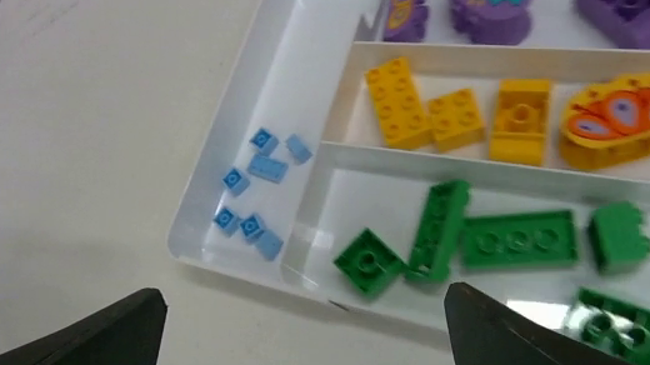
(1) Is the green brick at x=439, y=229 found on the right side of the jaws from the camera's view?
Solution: yes
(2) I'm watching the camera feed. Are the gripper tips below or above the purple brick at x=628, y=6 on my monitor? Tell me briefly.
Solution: In the photo, the gripper tips are below the purple brick at x=628, y=6.
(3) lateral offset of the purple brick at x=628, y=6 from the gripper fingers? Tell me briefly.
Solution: Something like 19.3 cm right.
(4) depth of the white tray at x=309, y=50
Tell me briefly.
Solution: Maybe 40.8 cm.
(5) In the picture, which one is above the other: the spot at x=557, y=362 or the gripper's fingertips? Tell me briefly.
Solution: The gripper's fingertips appear above the spot at x=557, y=362 in the picture.
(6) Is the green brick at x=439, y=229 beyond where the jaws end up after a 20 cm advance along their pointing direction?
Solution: no
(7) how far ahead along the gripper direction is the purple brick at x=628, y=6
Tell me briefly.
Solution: Looks like 21.4 cm.
